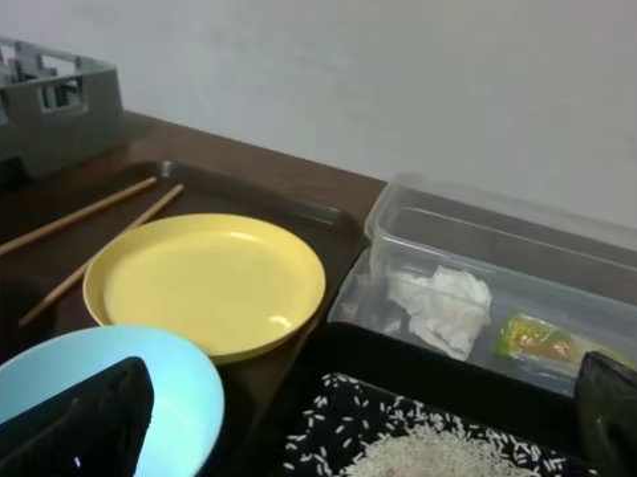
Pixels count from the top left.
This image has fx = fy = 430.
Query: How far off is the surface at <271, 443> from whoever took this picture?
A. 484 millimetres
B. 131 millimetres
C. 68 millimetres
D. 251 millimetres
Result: D
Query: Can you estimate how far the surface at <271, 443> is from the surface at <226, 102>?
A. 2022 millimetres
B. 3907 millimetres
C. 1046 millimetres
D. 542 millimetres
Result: D
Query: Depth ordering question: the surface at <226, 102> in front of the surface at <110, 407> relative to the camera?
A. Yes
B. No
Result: B
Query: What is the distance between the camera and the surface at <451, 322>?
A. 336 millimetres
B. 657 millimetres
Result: A
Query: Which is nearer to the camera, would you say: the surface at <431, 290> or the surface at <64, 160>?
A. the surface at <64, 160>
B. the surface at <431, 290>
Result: B
